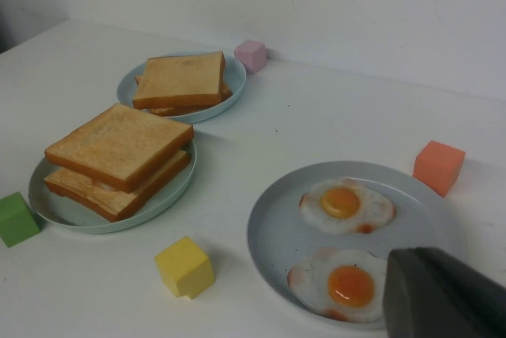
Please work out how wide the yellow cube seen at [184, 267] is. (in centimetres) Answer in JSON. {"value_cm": 4.4}
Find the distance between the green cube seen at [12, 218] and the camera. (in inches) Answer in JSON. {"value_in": 16.6}
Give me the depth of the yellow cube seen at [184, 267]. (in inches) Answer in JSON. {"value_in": 13.9}
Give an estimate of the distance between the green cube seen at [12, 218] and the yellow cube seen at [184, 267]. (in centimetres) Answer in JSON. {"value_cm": 19.4}
